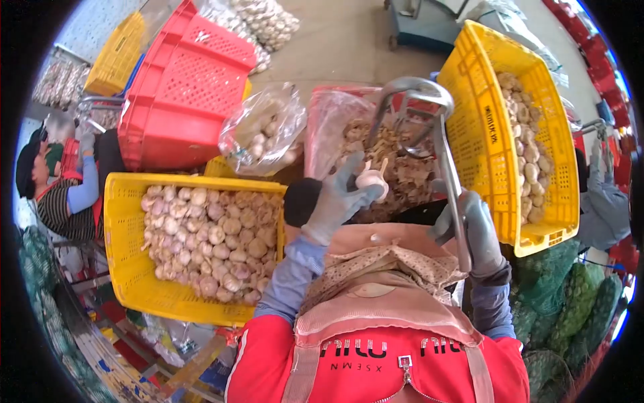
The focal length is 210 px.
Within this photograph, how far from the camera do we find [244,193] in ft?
1.99

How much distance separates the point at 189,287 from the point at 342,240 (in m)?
0.55

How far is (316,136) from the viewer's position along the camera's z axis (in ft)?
1.95

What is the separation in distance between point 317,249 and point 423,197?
0.44 meters

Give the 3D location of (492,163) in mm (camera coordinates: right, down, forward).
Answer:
(373, -81, 363)

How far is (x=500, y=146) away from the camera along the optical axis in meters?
0.33

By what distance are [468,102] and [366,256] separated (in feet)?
1.58

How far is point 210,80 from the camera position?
16.20 inches

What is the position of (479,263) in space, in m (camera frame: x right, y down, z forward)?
(0.230, 0.100, 0.246)

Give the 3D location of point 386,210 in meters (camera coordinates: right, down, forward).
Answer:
(0.192, 0.040, 0.695)

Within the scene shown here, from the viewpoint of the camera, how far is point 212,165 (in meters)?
0.63

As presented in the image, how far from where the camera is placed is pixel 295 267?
342 mm

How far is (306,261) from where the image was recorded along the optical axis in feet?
1.10

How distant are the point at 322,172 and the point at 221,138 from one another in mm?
329

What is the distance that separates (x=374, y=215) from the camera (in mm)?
695

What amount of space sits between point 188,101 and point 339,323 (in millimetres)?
514

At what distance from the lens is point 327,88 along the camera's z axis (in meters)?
0.59
